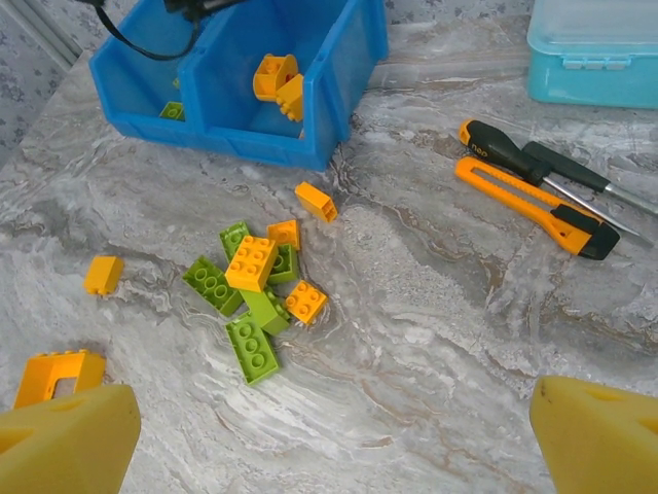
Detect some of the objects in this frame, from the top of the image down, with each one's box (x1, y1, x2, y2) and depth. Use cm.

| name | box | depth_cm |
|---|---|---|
| blue plastic bin | [90, 0, 388, 171] | 43.5 |
| blue plastic bin | [527, 0, 658, 108] | 34.8 |
| orange toy brick | [253, 55, 298, 102] | 48.7 |
| orange toy brick | [276, 74, 303, 121] | 47.1 |
| green toy brick | [159, 102, 185, 121] | 52.9 |
| black screwdriver | [459, 119, 652, 245] | 38.4 |
| orange utility knife | [455, 157, 620, 260] | 33.6 |
| orange toy brick | [295, 182, 337, 222] | 39.9 |
| orange toy brick | [267, 219, 300, 250] | 41.2 |
| green toy brick | [219, 221, 251, 262] | 42.7 |
| orange toy brick | [226, 236, 278, 292] | 36.1 |
| green toy brick | [267, 244, 299, 285] | 39.2 |
| green toy brick | [183, 256, 243, 317] | 39.9 |
| orange toy brick | [84, 256, 123, 295] | 44.6 |
| orange toy brick | [286, 281, 328, 324] | 37.4 |
| green toy brick | [240, 286, 291, 336] | 35.6 |
| green toy brick | [225, 312, 279, 385] | 36.3 |
| orange toy brick | [14, 349, 106, 409] | 39.8 |

